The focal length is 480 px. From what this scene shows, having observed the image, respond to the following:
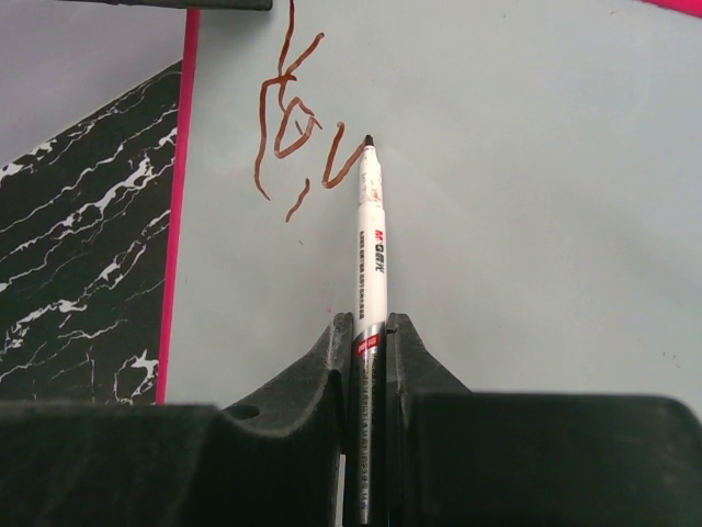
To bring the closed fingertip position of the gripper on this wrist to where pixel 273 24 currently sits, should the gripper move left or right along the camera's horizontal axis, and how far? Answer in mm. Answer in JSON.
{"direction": "left", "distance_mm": 35}

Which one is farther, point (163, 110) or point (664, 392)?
point (163, 110)

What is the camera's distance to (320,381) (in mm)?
89

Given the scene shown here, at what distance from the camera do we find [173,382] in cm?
27.0

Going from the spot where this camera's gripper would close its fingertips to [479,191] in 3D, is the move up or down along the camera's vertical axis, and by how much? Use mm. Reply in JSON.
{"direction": "up", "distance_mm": 45}

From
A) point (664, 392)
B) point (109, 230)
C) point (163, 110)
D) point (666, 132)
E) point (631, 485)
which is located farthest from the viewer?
point (163, 110)

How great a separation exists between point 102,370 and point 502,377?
0.956 ft

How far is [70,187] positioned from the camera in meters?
0.44

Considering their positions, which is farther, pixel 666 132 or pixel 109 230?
pixel 109 230

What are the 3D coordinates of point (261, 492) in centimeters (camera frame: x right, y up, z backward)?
(-0.8, -2.1, -4.3)

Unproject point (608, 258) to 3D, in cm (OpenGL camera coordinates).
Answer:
(8.8, 0.2, -15.5)

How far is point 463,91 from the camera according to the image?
158 mm

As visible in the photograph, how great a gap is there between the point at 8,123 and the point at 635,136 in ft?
1.75

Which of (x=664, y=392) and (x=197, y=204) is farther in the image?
(x=197, y=204)

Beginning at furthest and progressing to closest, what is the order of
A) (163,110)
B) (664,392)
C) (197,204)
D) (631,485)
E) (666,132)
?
(163,110) → (197,204) → (664,392) → (666,132) → (631,485)

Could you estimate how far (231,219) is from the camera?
216mm

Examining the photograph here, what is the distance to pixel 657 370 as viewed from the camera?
160 millimetres

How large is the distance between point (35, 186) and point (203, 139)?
0.31 metres

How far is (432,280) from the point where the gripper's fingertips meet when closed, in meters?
0.05

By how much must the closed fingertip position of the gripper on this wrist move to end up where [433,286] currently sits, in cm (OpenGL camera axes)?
(2.6, 1.0, -3.7)

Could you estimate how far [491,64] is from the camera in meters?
0.15

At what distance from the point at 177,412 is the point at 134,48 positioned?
567mm

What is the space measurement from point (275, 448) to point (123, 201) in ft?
1.42

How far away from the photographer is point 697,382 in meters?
0.16

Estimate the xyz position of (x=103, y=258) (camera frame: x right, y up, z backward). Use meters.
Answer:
(-0.197, 0.004, -0.399)

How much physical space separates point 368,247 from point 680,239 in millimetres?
102

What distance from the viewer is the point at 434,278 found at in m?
0.18
